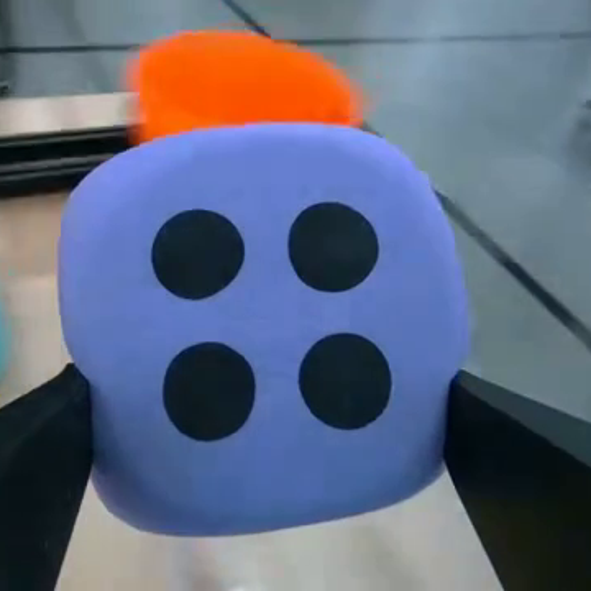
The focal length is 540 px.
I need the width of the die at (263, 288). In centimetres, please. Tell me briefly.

Probably around 7.4 cm.

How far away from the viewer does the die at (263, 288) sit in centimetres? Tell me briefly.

Around 9.8 cm.

